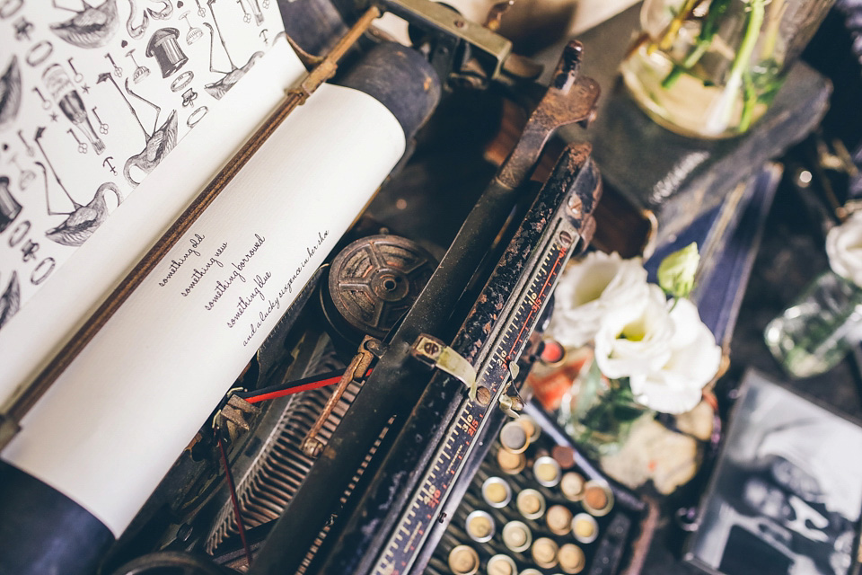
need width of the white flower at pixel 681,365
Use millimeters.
55 millimeters
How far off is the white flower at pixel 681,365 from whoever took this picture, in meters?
Around 0.342 meters.
